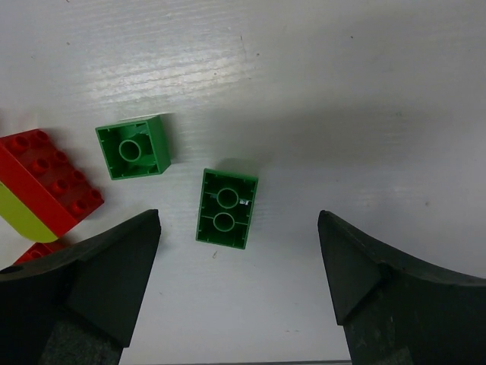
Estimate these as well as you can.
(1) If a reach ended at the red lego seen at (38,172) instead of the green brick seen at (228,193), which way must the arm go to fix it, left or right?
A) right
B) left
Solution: A
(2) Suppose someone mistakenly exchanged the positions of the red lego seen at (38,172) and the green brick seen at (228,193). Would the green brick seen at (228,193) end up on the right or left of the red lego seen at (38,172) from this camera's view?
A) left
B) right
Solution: A
